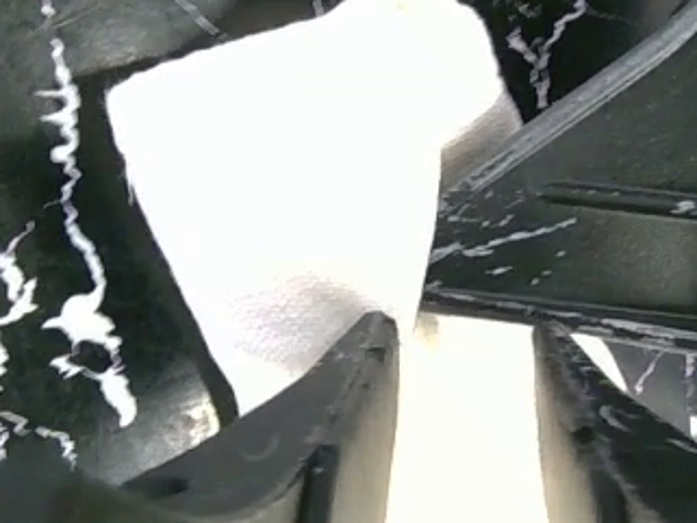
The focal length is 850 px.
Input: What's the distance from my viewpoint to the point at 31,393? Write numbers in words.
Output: one hundred fifty-nine millimetres
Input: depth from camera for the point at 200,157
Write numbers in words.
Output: one hundred forty-six millimetres
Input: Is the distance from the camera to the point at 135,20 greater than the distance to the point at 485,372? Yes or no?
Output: no
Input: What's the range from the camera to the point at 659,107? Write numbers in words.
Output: one hundred thirty-nine millimetres
